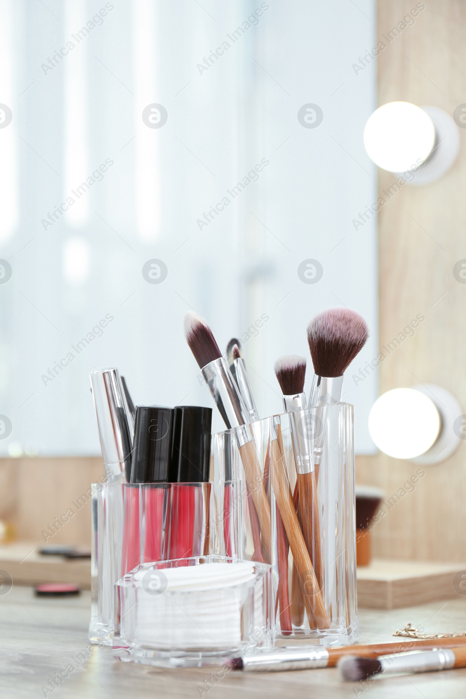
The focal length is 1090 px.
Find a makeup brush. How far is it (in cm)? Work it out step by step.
Location: (303, 455)
Opposite edges: (291, 354), (320, 587)
Size in pixels = sqrt((320 - 291)^2 + (587 - 354)^2) = 235 px
Physical size ≈ 10.5 cm
Distance from the camera = focal length * physical size / size in pixels = 1090 * 10.5 / 235 = 48.7 cm
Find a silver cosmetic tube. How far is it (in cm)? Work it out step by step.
Location: (113, 423)
Opposite edges: (105, 369), (121, 482)
Size in pixels = sqrt((121 - 105)^2 + (482 - 369)^2) = 114 px
Physical size ≈ 5.5 cm
Distance from the camera = focal length * physical size / size in pixels = 1090 * 5.5 / 114 = 52.6 cm
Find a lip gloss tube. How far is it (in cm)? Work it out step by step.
Location: (151, 491)
Opposite edges: (142, 562), (156, 407)
Size in pixels = sqrt((156 - 142)^2 + (562 - 407)^2) = 156 px
Physical size ≈ 7.1 cm
Distance from the camera = focal length * physical size / size in pixels = 1090 * 7.1 / 156 = 49.6 cm
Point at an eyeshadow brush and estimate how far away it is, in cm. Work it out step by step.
Location: (228, 411)
Opposite edges: (191, 311), (268, 558)
Size in pixels = sqrt((268 - 191)^2 + (558 - 311)^2) = 259 px
Physical size ≈ 12.0 cm
Distance from the camera = focal length * physical size / size in pixels = 1090 * 12.0 / 259 = 50.5 cm
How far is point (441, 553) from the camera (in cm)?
68.7
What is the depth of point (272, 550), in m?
0.486
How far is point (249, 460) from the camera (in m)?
0.493
